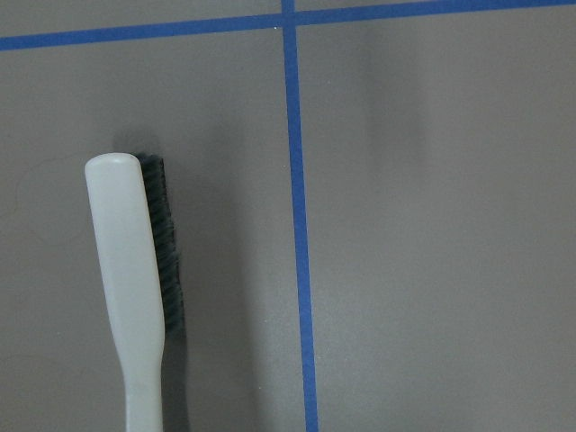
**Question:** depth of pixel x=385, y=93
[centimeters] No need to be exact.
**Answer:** 31

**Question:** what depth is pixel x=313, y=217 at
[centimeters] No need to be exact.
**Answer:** 32

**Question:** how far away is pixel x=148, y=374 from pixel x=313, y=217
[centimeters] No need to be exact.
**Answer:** 17

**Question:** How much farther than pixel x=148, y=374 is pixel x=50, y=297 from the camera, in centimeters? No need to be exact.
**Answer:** 5

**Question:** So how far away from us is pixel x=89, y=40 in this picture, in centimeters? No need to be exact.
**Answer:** 32

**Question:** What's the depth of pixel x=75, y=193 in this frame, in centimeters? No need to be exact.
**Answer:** 33

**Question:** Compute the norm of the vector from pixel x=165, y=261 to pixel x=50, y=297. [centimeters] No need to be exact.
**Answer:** 10

